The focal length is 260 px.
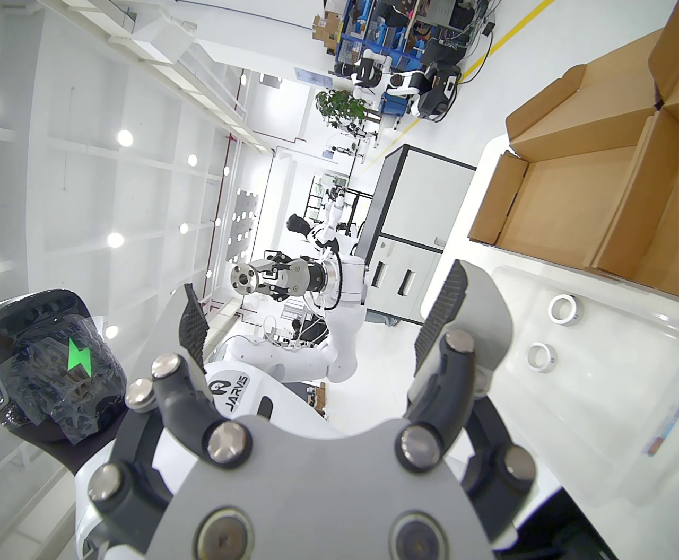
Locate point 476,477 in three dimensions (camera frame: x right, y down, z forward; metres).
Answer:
(0.043, 0.057, 0.068)

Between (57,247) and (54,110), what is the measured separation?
1.458 metres

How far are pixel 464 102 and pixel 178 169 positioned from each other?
4.460 m

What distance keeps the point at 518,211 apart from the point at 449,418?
0.668 metres

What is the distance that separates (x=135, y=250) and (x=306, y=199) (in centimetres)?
368.4

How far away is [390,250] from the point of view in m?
1.141

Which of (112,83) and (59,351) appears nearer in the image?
(59,351)

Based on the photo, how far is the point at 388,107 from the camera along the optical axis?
4.126 meters

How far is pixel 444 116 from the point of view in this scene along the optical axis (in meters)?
3.120

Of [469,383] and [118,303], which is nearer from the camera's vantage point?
[469,383]

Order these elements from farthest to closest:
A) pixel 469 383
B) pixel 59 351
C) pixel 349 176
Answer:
pixel 349 176, pixel 59 351, pixel 469 383

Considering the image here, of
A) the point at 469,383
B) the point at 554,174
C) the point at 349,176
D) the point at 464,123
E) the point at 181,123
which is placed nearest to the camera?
the point at 469,383

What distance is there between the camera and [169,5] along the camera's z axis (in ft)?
10.099

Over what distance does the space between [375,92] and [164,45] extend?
9.628 feet

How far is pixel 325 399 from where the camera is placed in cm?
527.6

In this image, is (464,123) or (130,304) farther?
(130,304)

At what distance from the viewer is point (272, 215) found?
645.9 cm

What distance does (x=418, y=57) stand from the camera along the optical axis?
3.687 meters

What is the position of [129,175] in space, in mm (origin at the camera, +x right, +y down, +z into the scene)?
(-2773, -1422, 3505)

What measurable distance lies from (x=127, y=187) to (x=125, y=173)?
0.673 feet

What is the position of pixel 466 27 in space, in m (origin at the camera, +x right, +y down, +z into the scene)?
(1.724, -3.029, 2.802)

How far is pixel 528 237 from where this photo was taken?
0.506 metres

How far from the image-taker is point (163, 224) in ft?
14.464
